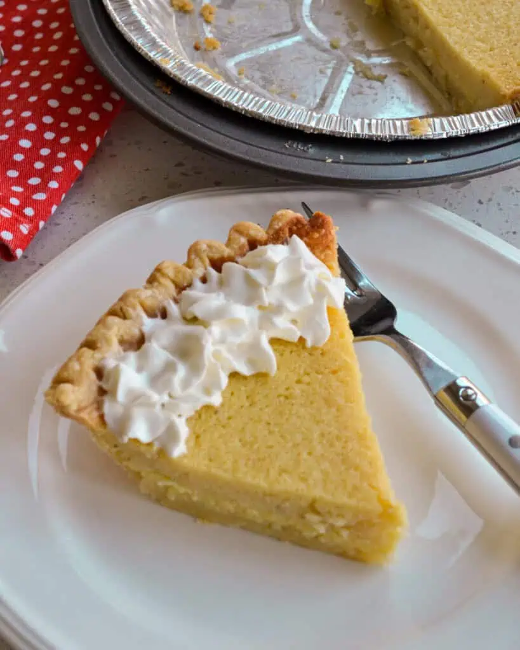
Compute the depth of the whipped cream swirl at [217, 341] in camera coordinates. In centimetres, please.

Maybe 28.3 centimetres.

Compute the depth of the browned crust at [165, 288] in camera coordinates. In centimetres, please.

Maybe 29.7 centimetres.

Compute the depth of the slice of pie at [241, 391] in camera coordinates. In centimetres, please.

Maybe 28.8 centimetres.

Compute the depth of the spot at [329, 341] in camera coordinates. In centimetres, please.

Maybe 30.0 centimetres.

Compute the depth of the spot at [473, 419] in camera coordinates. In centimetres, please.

Maybe 27.7 centimetres.

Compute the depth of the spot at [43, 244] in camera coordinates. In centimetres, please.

Maybe 35.5 centimetres.

